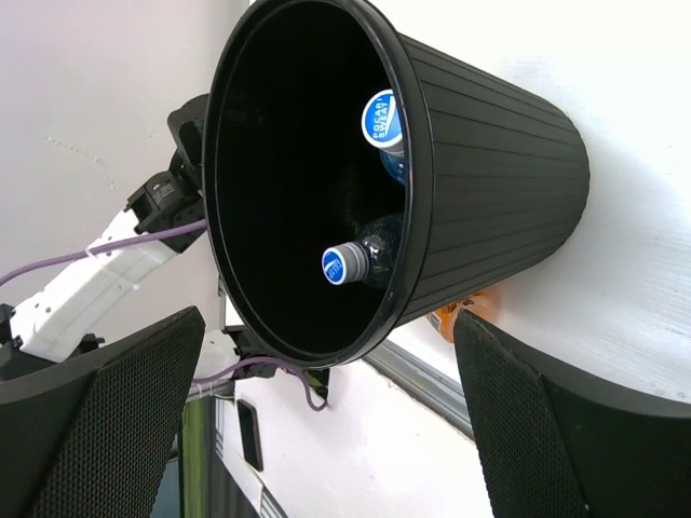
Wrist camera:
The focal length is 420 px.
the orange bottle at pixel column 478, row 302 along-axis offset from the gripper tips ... 6.8 in
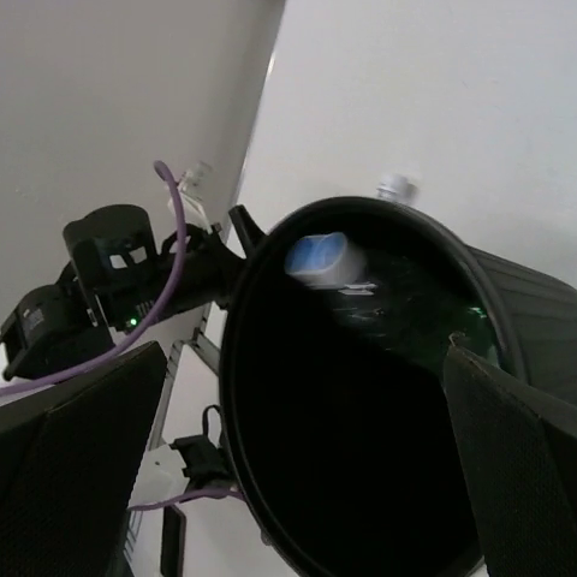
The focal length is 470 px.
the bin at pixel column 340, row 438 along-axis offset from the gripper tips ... 3.0 in
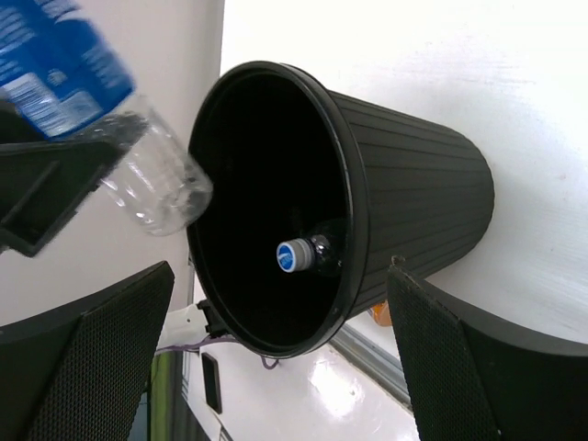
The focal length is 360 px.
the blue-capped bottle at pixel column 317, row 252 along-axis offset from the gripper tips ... 4.8 in
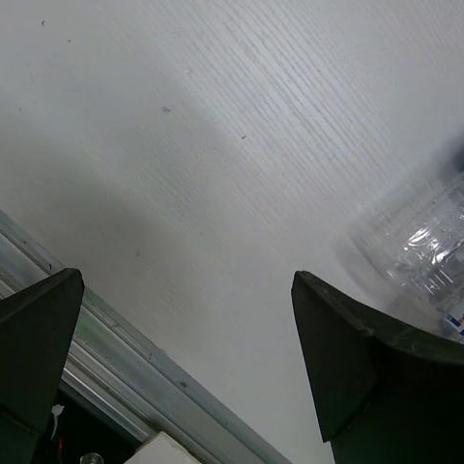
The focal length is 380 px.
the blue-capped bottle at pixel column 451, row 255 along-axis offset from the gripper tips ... 3.8 in
